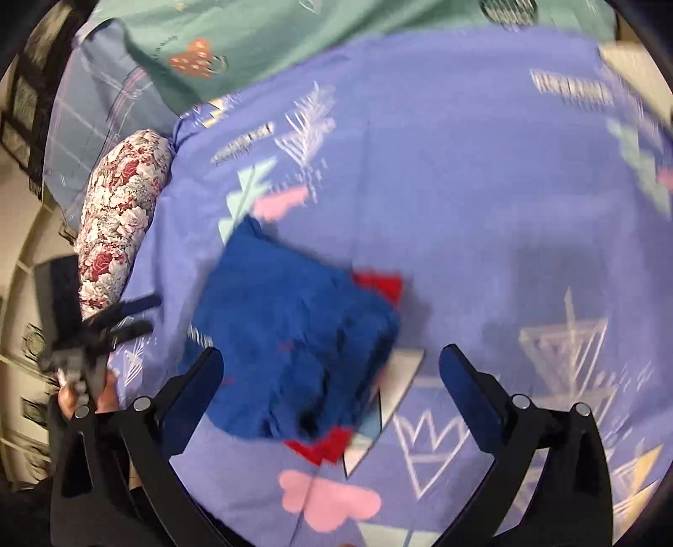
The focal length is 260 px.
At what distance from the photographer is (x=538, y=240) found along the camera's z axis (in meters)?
0.17

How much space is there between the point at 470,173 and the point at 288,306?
0.746ft

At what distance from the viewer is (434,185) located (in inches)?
9.58

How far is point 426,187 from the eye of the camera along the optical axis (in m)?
0.25

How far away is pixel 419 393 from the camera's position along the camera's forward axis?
0.18 meters

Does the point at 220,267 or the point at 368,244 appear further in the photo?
the point at 220,267

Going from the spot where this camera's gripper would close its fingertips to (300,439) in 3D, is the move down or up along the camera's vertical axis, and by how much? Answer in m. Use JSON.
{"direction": "down", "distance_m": 0.085}

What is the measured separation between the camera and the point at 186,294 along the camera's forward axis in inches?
14.47

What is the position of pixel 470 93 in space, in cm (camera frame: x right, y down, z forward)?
(19.0, -25.1, 25.6)

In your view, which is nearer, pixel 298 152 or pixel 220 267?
pixel 220 267

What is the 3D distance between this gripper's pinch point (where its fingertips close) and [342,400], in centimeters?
6.6

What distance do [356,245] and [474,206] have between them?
0.12 meters

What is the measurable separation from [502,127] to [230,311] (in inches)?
15.03

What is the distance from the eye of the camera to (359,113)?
0.33 meters

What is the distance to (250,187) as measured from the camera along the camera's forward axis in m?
0.39

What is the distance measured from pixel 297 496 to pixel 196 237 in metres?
0.42

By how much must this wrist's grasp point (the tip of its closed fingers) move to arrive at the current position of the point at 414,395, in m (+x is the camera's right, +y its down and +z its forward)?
(0.061, 0.056, 0.048)

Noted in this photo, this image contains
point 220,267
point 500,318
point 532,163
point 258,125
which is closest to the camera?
point 500,318

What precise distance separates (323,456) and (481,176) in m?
0.30

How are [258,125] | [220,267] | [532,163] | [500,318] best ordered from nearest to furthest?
[500,318], [532,163], [220,267], [258,125]

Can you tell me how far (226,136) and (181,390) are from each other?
0.57 meters

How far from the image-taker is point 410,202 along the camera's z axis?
0.817ft

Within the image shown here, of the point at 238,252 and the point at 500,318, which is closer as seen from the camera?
the point at 500,318

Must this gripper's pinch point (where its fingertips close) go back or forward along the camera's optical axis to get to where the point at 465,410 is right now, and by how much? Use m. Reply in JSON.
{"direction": "back", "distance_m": 0.051}

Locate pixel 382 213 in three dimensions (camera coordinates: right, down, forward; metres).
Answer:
(0.052, -0.063, 0.259)

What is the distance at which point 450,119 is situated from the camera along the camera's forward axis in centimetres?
26.0

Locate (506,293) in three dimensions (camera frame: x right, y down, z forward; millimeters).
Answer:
(140, 15, 175)
